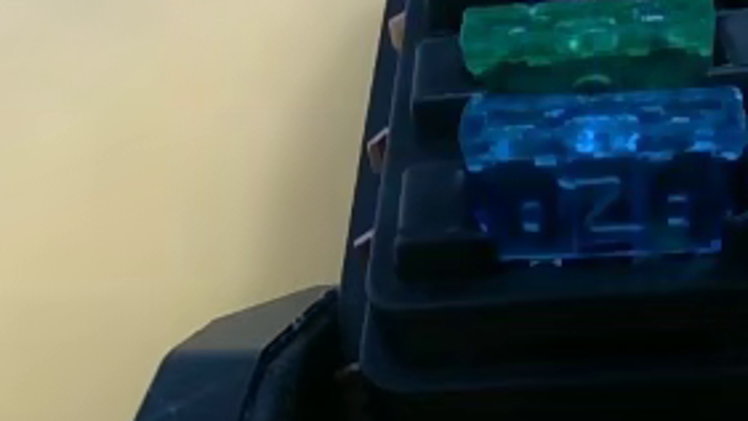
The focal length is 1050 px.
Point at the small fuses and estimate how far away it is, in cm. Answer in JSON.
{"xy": [589, 25], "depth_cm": 9.6}
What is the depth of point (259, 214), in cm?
12.8
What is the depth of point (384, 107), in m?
0.119
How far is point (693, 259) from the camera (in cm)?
7.8
